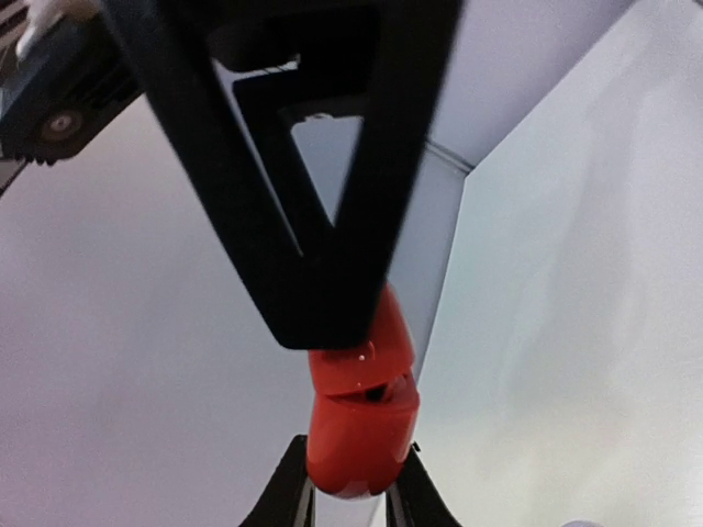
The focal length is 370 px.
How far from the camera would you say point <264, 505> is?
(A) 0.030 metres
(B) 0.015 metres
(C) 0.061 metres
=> C
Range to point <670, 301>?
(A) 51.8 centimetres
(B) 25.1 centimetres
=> B
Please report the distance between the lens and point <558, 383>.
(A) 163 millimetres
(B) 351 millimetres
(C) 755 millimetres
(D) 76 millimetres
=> B
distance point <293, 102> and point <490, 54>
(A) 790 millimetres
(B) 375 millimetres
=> A
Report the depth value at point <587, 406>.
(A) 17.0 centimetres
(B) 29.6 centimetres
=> B
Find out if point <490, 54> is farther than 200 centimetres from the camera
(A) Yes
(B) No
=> B
